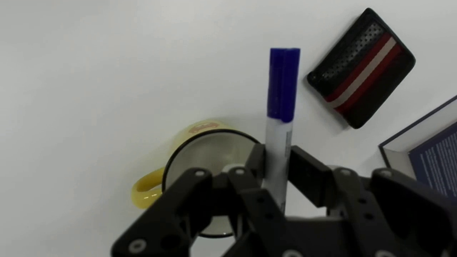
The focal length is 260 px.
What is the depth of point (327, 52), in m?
0.303
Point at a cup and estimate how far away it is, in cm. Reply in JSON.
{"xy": [211, 146], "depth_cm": 25.9}
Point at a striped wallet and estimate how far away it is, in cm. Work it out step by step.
Location: (367, 64)
Edges: (330, 105), (394, 33)
Size in pixels = sqrt((394 - 330)^2 + (105 - 33)^2) = 96 px
True size: about 10.6 cm
Depth = focal length * true size / size in pixels = 260 * 10.6 / 96 = 28.7 cm
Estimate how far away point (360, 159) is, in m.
0.341
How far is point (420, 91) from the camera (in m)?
0.339
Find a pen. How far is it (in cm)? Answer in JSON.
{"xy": [284, 56], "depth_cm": 12.7}
